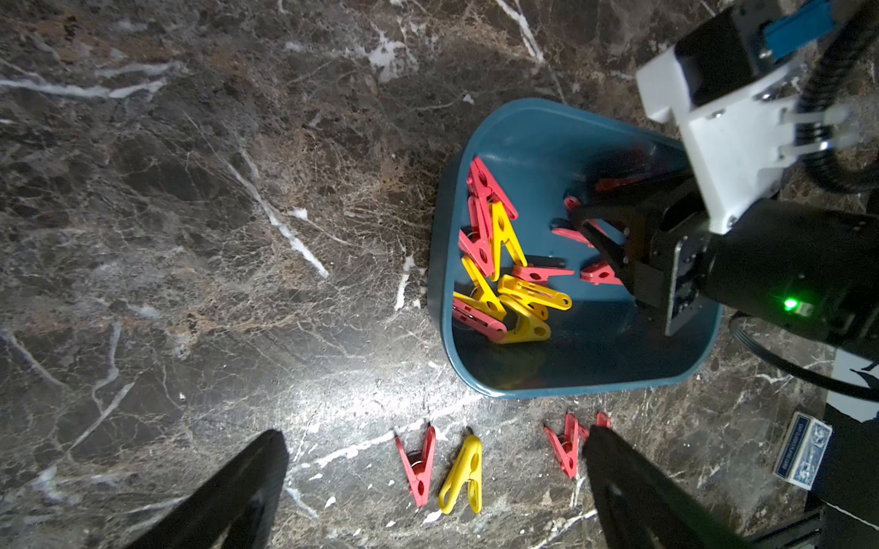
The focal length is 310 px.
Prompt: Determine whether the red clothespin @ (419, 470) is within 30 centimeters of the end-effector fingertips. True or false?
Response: true

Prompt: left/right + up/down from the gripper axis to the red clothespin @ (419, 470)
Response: left 1 centimeter; down 15 centimeters

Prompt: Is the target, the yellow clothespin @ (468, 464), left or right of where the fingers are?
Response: right

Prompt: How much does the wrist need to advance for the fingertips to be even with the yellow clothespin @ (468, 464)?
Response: 9 centimeters

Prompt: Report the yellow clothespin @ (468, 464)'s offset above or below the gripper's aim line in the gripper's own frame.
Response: down 16 centimeters

